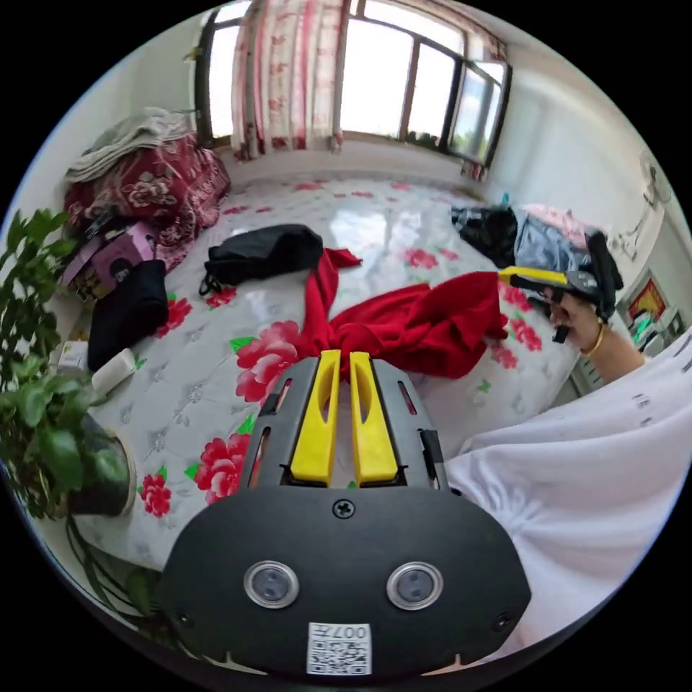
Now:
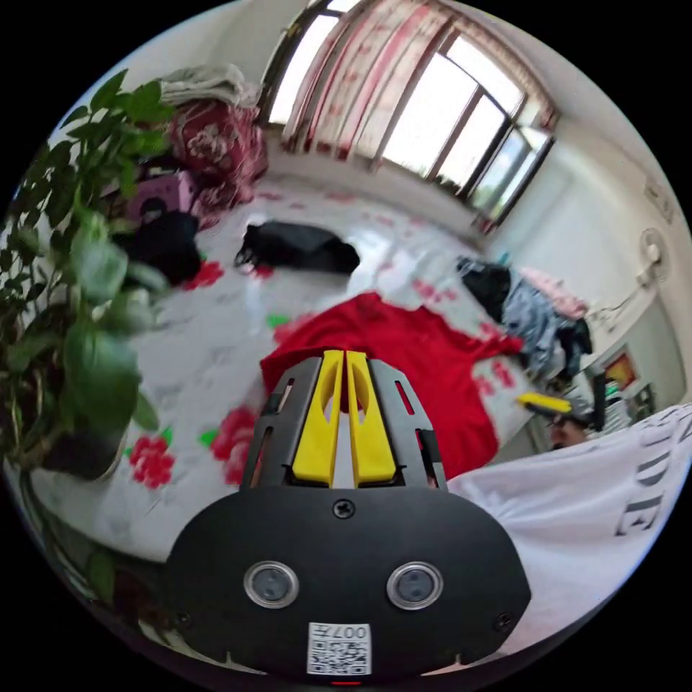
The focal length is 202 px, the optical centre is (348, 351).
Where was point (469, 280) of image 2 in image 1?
[468, 233]
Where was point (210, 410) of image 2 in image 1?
[191, 448]
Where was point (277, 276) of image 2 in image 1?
[241, 294]
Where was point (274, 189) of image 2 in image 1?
[240, 201]
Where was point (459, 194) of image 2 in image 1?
[439, 145]
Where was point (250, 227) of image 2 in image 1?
[210, 252]
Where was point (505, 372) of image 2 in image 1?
[530, 330]
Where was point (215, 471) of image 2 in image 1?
[202, 502]
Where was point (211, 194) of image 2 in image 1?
[170, 233]
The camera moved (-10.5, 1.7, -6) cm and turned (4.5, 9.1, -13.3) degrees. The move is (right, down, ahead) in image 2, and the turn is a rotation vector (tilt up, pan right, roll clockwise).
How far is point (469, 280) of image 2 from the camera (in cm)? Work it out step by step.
Match in image 1: (468, 233)
Lens distortion: too large to triangulate
Depth: about 86.6 cm
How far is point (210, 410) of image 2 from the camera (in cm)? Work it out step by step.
Match in image 1: (191, 448)
Lens distortion: too large to triangulate
Depth: about 23.7 cm
